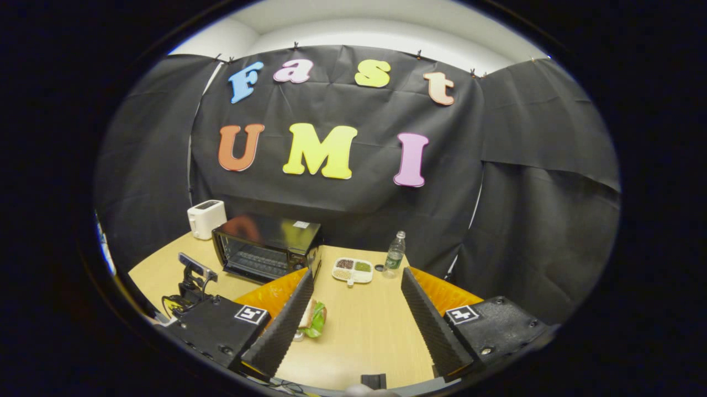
<question>nearer the camera? pixel 456,197 or the oven at 264,245
(A) pixel 456,197
(B) the oven at 264,245</question>
<answer>B</answer>
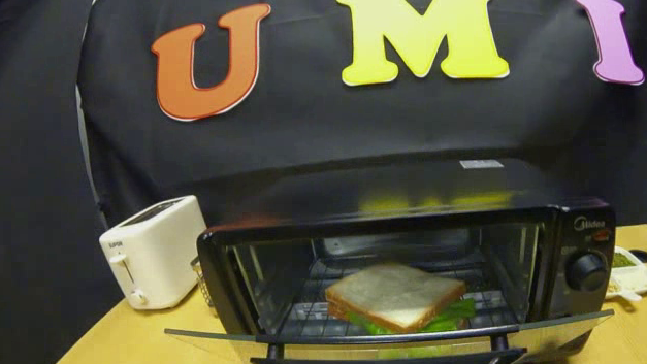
<question>nearer the camera? the divided dish at 633,271 or pixel 605,77
(A) pixel 605,77
(B) the divided dish at 633,271</question>
<answer>B</answer>
